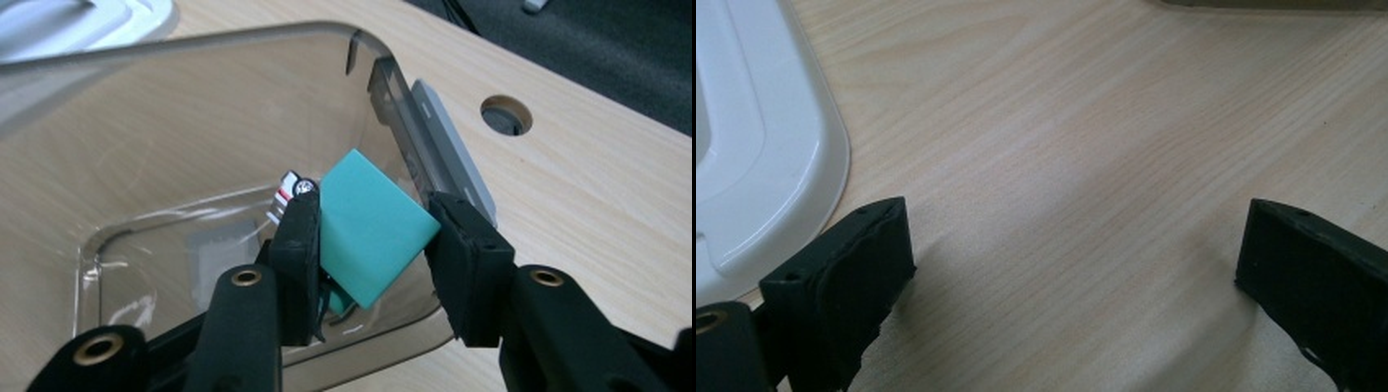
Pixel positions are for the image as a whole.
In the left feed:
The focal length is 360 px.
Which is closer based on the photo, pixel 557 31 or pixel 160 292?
pixel 160 292

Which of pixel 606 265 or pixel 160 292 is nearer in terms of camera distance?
pixel 160 292

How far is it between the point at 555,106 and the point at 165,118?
1.118 ft

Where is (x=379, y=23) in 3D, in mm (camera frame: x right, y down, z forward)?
(37, -187, 384)

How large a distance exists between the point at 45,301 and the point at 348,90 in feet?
0.80

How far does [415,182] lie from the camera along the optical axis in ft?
0.54

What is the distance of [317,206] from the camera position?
0.09 metres

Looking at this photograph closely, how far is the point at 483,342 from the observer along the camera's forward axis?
0.251 feet

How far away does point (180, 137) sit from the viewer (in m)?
0.22

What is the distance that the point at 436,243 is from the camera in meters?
0.09

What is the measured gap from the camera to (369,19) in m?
0.39

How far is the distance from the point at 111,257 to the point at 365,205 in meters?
0.24

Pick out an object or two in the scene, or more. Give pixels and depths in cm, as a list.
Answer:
- teal block (371, 223): 9.2 cm

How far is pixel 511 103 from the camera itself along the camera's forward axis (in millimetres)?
348

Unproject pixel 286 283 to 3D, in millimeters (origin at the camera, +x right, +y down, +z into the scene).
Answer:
(-12, 18, 73)

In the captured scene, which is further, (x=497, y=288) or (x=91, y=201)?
(x=91, y=201)

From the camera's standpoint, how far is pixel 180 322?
23.4 cm

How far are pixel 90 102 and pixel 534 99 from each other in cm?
36.1
